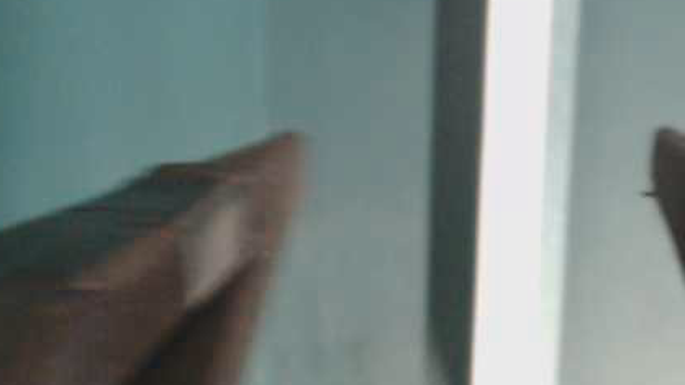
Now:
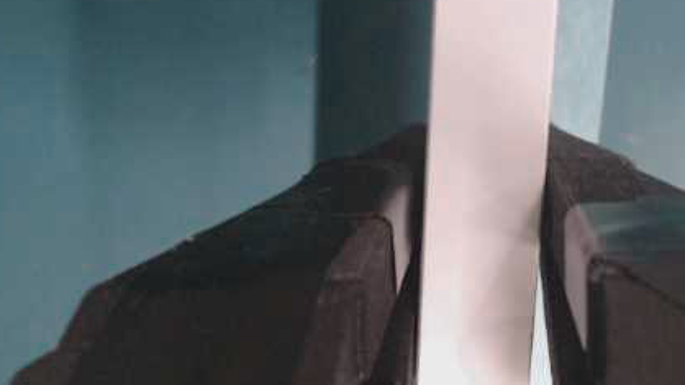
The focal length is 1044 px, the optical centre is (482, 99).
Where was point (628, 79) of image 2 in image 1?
[592, 22]
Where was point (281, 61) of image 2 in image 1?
[389, 15]
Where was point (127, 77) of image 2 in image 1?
[301, 27]
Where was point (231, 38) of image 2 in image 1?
[361, 3]
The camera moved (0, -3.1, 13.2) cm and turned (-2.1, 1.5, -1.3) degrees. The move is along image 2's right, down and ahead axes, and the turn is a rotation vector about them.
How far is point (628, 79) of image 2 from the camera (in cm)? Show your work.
Same point in image 1: (592, 22)
Lens distortion: small
Without the rotation = (592, 22) rotated by (2.1, -1.5, 1.3) degrees = (567, -14)
Disparity in y = -14 - 79 = -93 px
Pixels from centre = -14 - 99 = -113 px
Depth = (focal length × move down - pixels from centre × move ahead) / disparity = (1044 × (-3.1) - (-113) × 13.2) / (-93) = (-3236.4 - (-1491.6)) / (-93) = -1744.8 / (-93) = 18.8 cm
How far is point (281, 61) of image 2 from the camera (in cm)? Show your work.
Same point in image 1: (389, 15)
Lens distortion: small
Without the rotation = (389, 15) rotated by (2.1, -1.5, 1.3) degrees = (363, -26)
Disparity in y = -26 - 61 = -87 px
Pixels from centre = -26 - 99 = -125 px
Depth = (focal length × move down - pixels from centre × move ahead) / disparity = (1044 × (-3.1) - (-125) × 13.2) / (-87) = (-3236.4 - (-1650)) / (-87) = -1586.4 / (-87) = 18.2 cm
